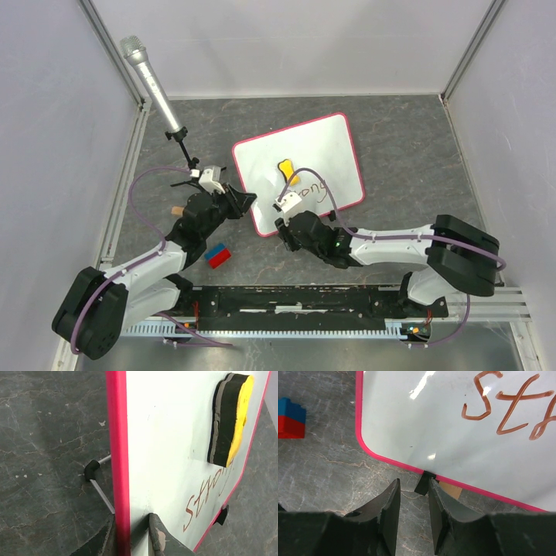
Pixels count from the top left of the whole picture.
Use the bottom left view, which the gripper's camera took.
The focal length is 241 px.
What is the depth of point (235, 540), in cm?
40.0
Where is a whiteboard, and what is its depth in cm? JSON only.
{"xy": [175, 440], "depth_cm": 15.0}
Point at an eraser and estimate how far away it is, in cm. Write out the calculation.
Location: (230, 417)
Edges: (218, 465), (237, 374)
Apparent span = √((237 - 218)² + (465 - 374)²) = 93 px
Real span ≈ 7.3 cm
Distance = focal length × real span / apparent span = 241 × 7.3 / 93 = 18.9 cm
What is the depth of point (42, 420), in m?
0.247
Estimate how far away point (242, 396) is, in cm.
17.5
